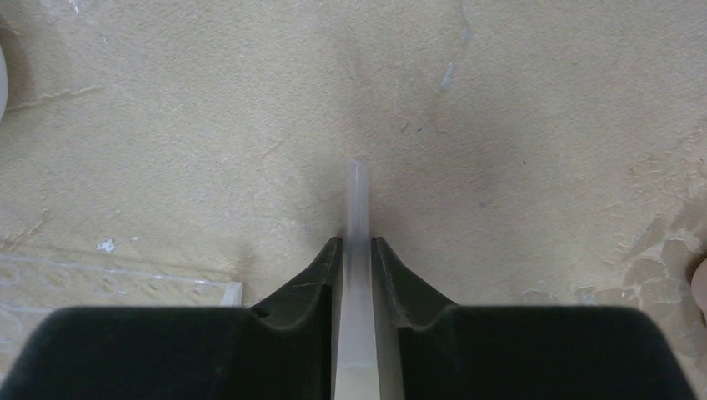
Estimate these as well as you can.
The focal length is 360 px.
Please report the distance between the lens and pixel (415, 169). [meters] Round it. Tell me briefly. 0.14 m from the camera.
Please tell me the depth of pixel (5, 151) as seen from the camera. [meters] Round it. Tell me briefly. Maybe 0.13 m.
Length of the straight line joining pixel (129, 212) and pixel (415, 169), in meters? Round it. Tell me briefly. roughly 0.11 m
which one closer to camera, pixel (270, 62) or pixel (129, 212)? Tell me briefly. That would be pixel (270, 62).
